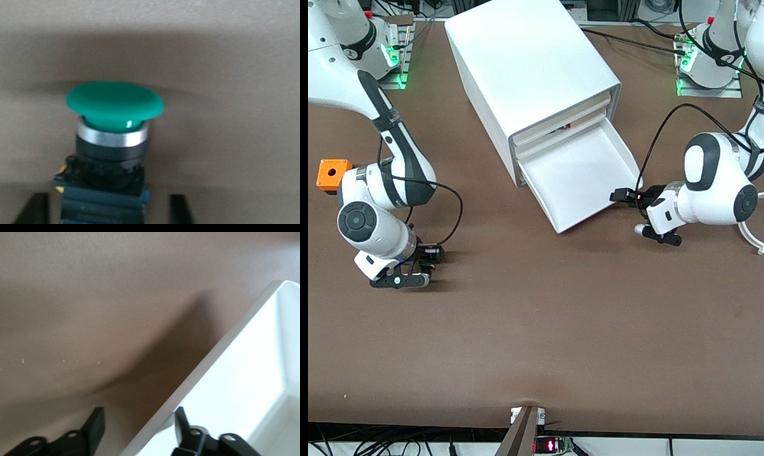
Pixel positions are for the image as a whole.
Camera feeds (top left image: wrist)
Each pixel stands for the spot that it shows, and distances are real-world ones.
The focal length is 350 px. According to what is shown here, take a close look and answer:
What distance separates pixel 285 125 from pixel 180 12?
0.07 metres

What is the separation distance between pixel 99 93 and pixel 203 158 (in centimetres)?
5.8

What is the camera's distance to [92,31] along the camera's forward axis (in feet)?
0.49

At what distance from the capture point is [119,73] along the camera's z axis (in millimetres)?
154

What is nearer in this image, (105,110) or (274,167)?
(105,110)

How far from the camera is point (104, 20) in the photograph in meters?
0.15

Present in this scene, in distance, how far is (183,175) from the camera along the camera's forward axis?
6.56 inches

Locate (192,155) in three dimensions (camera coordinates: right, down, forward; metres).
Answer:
(0.020, 0.020, 0.164)

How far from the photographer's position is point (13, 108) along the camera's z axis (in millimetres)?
159

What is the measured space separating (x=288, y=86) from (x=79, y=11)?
0.321 ft

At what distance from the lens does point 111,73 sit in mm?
154

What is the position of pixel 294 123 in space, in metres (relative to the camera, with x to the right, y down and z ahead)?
(0.065, 0.005, 0.159)

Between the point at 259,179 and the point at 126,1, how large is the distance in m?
0.10

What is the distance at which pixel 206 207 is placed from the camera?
171mm

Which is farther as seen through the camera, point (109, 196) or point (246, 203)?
point (246, 203)

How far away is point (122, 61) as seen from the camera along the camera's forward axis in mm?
153

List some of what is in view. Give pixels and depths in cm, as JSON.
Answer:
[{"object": "button", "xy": [104, 184], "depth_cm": 14.3}]
